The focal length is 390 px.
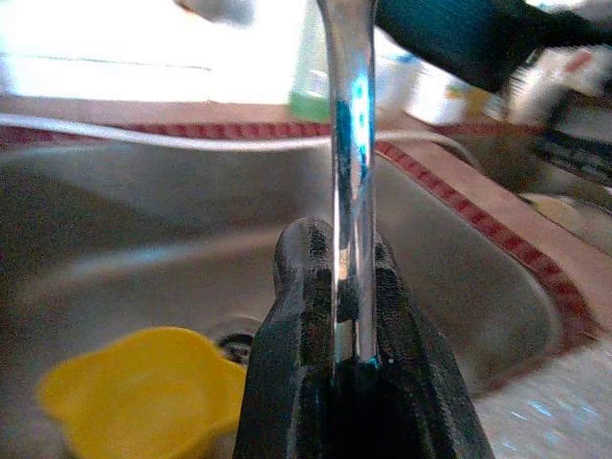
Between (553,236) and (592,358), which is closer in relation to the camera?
(592,358)

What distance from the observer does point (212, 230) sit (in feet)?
1.463

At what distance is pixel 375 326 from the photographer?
0.209 feet

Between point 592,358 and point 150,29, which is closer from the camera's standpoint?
point 592,358

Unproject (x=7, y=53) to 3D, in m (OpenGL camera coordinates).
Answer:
(-0.269, 0.158, -0.342)

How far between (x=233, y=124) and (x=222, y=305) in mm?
195

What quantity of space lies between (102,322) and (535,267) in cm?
39.8

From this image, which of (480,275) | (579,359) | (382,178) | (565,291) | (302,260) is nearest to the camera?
(302,260)

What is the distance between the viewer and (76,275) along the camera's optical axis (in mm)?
371

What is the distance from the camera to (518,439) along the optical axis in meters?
0.164

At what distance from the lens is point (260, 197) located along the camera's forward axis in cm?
45.1

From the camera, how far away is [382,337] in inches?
2.50

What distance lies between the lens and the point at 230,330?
397 millimetres

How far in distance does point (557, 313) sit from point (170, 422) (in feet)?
1.028

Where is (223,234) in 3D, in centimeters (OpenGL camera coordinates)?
(-10.1, -0.6, -45.5)

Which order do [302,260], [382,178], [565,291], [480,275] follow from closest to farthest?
[302,260], [565,291], [480,275], [382,178]

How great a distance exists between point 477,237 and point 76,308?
39.0cm

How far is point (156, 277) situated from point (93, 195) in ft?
0.353

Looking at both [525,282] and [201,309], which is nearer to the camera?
[525,282]

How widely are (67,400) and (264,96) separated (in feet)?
1.243

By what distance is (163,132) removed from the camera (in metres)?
0.370

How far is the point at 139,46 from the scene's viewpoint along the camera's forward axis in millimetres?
389

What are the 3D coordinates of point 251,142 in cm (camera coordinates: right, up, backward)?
(-6.0, 9.3, -40.6)
